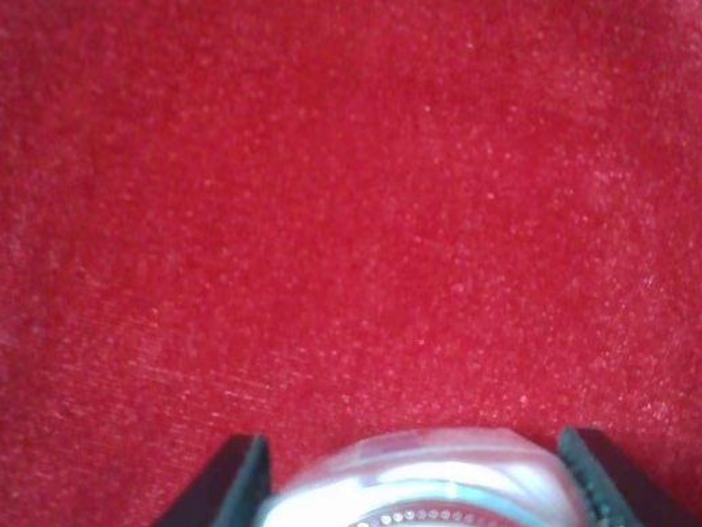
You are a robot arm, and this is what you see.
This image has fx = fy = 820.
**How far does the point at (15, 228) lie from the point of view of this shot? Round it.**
15 cm

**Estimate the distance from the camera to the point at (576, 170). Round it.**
15 cm

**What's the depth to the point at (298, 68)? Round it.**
15 cm

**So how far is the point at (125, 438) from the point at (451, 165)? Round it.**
8 cm

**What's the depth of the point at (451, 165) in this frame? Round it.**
15 cm

